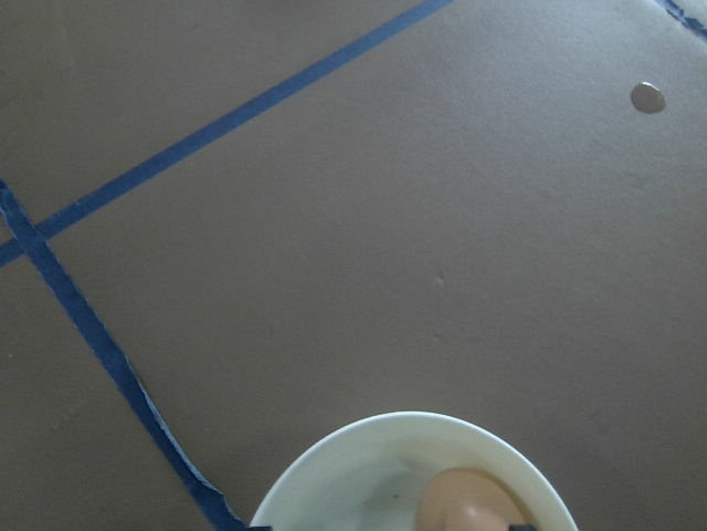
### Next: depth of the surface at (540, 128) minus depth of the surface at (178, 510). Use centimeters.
The additional distance from the camera to the surface at (540, 128), beyond the surface at (178, 510), is 7.9 centimetres.

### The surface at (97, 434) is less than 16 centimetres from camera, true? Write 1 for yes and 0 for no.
0

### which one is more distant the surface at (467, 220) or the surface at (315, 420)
Looking at the surface at (467, 220) and the surface at (315, 420), the one further back is the surface at (467, 220).

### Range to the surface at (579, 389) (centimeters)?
The surface at (579, 389) lies at roughly 23.1 centimetres from the camera.

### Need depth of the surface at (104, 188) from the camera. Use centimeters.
Looking through the camera, the surface at (104, 188) is about 24.7 centimetres away.

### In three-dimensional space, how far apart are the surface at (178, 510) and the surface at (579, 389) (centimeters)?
The distance separating the surface at (178, 510) and the surface at (579, 389) is roughly 17.8 centimetres.

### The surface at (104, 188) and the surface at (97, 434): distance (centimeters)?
As the crow flies, the surface at (104, 188) to the surface at (97, 434) is 11.3 centimetres.

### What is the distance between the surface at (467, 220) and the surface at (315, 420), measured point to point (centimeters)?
As the crow flies, the surface at (467, 220) to the surface at (315, 420) is 12.1 centimetres.

